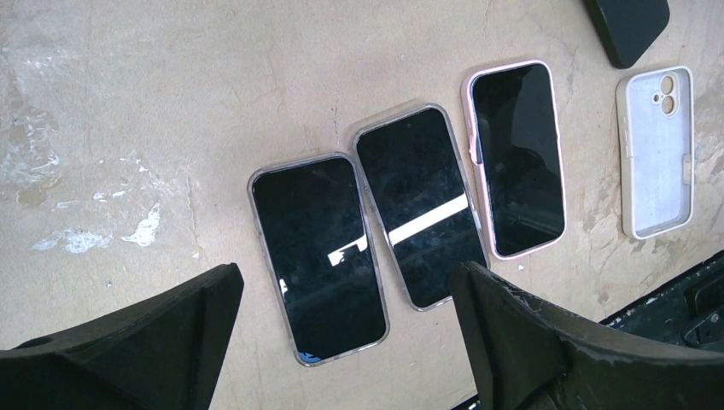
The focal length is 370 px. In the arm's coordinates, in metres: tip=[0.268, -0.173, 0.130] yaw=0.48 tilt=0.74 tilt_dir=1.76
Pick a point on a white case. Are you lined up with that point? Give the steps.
White case: at (655, 131)
Where the gripper would land, going straight down: (313, 224)
Offset right in the image ≈ 0.316 m
Offset up in the image ≈ 0.074 m
Image right, in the arm's axes = (cos(yaw), sin(yaw)) = (cos(0.48), sin(0.48)) = (0.887, 0.462)
Image up, in the arm's axes = (-sin(yaw), cos(yaw)) = (-0.462, 0.887)
Move = offset right × image right + offset up × image up = 0.316 × (0.887, 0.462) + 0.074 × (-0.462, 0.887) = (0.246, 0.212) m
Target = tip + move = (0.268, -0.173) + (0.246, 0.212) = (0.514, 0.039) m
Distance to move = √(0.246² + 0.212²) = 0.325 m
Lined up (within 0.02 m)? 0.325 ≥ 0.02, so no
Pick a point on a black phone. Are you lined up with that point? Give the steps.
Black phone: at (506, 91)
Where the gripper would land, going straight down: (313, 224)
Offset right in the image ≈ 0.147 m
Offset up in the image ≈ 0.097 m
Image right, in the arm's axes = (cos(yaw), sin(yaw)) = (cos(0.48), sin(0.48)) = (0.887, 0.462)
Image up, in the arm's axes = (-sin(yaw), cos(yaw)) = (-0.462, 0.887)
Move = offset right × image right + offset up × image up = 0.147 × (0.887, 0.462) + 0.097 × (-0.462, 0.887) = (0.086, 0.154) m
Target = tip + move = (0.268, -0.173) + (0.086, 0.154) = (0.354, -0.019) m
Distance to move = √(0.086² + 0.154²) = 0.176 m
Lined up (within 0.02 m)? 0.176 ≥ 0.02, so no
